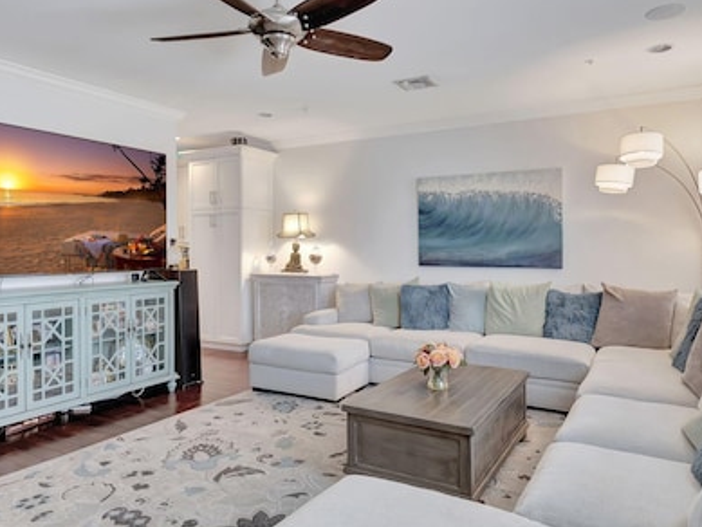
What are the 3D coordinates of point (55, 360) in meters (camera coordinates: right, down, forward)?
(-2.10, 0.68, 3.76)

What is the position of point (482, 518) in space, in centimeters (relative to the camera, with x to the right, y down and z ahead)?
(36, 70, 148)

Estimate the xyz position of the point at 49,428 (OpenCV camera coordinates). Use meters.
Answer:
(-2.11, 1.15, 3.71)

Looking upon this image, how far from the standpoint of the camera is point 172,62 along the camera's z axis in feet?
12.5

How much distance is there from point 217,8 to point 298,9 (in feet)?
2.52

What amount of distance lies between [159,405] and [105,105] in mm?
2593

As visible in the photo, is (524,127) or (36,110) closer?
(36,110)

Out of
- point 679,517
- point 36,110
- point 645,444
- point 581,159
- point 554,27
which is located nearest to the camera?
point 679,517

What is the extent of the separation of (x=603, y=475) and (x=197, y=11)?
3.01 meters

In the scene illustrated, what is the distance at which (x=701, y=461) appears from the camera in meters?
1.78

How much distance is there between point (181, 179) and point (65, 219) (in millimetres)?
3179

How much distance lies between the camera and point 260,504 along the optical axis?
258cm

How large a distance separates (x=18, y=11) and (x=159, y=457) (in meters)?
2.69

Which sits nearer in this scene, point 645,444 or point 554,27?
point 645,444

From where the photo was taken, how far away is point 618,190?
4.48 meters

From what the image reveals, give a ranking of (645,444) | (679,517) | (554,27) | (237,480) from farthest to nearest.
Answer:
(554,27)
(237,480)
(645,444)
(679,517)

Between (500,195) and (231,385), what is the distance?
3.20 metres

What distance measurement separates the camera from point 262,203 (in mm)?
6610

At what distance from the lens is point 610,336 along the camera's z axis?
4321 millimetres

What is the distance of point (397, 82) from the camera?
440cm

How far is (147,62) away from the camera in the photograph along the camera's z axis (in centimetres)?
382

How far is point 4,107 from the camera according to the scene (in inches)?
153

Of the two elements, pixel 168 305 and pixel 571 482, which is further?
pixel 168 305
